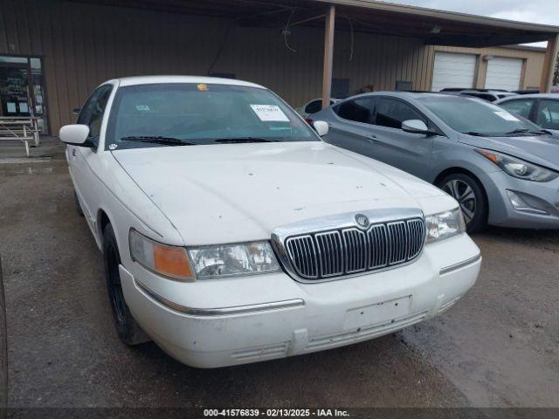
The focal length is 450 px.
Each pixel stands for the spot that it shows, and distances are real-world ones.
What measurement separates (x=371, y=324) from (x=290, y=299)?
0.45m

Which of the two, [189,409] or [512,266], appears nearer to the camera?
[189,409]

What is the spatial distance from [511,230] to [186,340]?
4.40 metres

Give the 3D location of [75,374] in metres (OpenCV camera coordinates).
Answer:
(-1.11, 0.89, 2.44)

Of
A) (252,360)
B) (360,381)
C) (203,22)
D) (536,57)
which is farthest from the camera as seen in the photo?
(536,57)

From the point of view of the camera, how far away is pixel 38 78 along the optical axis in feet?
42.8

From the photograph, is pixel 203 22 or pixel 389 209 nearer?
pixel 389 209

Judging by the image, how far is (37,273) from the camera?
3719mm

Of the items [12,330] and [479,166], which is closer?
[12,330]

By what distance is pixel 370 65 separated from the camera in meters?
18.0

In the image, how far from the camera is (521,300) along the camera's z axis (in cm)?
343

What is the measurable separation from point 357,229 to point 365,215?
0.09m

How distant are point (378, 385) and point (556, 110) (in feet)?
19.7

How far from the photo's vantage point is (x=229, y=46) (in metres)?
15.2

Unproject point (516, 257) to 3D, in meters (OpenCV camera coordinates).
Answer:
(2.27, 0.46, 4.30)

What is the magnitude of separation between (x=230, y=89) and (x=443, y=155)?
2589 mm

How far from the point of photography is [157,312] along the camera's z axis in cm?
194

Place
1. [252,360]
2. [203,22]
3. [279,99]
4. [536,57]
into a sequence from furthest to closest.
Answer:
1. [536,57]
2. [203,22]
3. [279,99]
4. [252,360]

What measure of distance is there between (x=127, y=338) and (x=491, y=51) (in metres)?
22.7

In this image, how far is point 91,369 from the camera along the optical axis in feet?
8.12

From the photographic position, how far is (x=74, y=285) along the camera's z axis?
3506 mm

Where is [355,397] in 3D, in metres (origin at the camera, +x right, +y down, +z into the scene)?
(0.39, 0.97, 2.31)

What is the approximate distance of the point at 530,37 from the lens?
1534 cm
